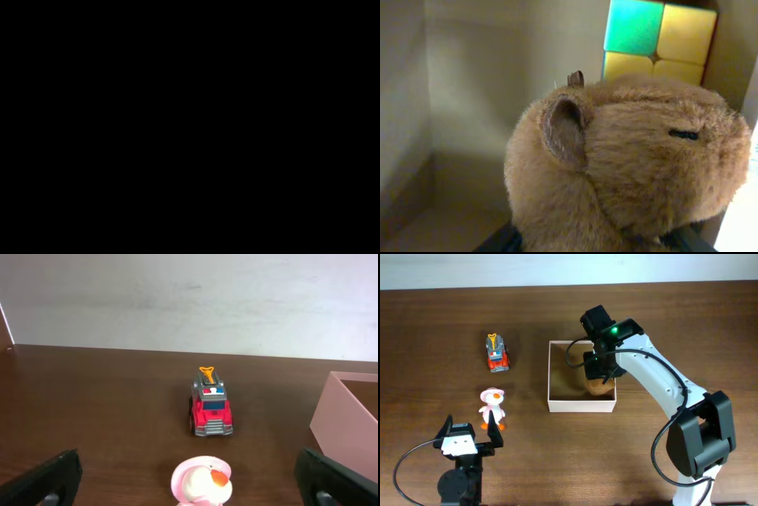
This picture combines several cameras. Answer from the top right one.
Q: Report the depth value at the coloured cube at column 660, row 39.
a. 0.190 meters b. 0.115 meters
A: b. 0.115 meters
Q: to point at the plush at column 637, row 162 how must the gripper move in left right and up down
a. right: 0.011 meters / up: 0.034 meters b. right: 0.011 meters / down: 0.034 meters
A: a. right: 0.011 meters / up: 0.034 meters
Q: How far does the coloured cube at column 660, row 39 sit to either side of the jaws?
a. left: 0.030 meters b. right: 0.030 meters
A: b. right: 0.030 meters
Q: What's the camera depth reading for the plush at column 637, row 162?
a. 0.040 meters b. 0.067 meters
A: b. 0.067 meters
Q: Identify whether the end effector should move up or down in the wrist image to point at the coloured cube at column 660, row 39.
a. down b. up
A: b. up
